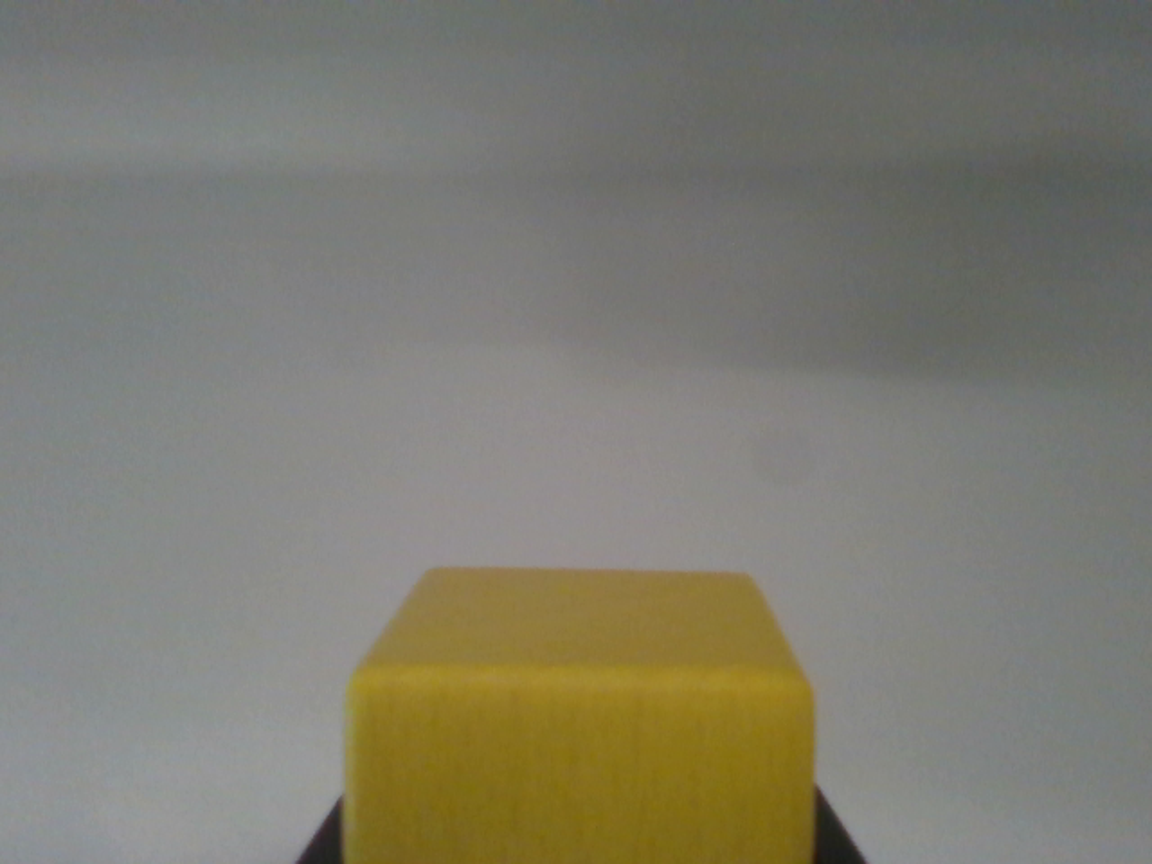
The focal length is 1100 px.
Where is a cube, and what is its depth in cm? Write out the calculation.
Location: (546, 715)
Opposite edges: (346, 716), (812, 716)
Span in pixels = 812 - 346 = 466 px
True span ≈ 3.8 cm
Distance = focal length × true span / span in pixels = 1100 × 3.8 / 466 = 9.0 cm
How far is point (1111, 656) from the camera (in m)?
0.253
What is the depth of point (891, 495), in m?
0.251
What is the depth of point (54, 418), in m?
0.257
